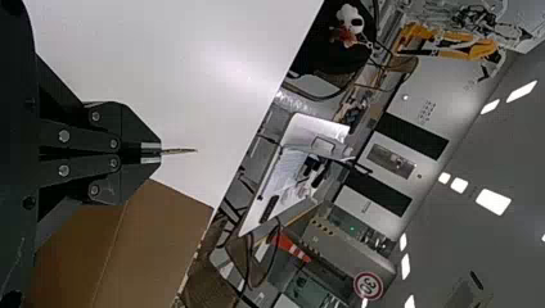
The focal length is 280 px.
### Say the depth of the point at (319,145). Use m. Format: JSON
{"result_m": 1.46}

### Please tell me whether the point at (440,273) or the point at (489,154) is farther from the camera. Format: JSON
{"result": "point at (489,154)"}

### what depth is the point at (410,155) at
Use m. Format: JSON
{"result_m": 9.11}

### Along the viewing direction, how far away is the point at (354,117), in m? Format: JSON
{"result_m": 5.30}

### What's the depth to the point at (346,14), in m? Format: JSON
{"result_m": 1.03}

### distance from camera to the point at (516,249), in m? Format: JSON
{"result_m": 3.11}

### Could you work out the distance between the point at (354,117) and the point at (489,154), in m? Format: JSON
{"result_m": 3.05}

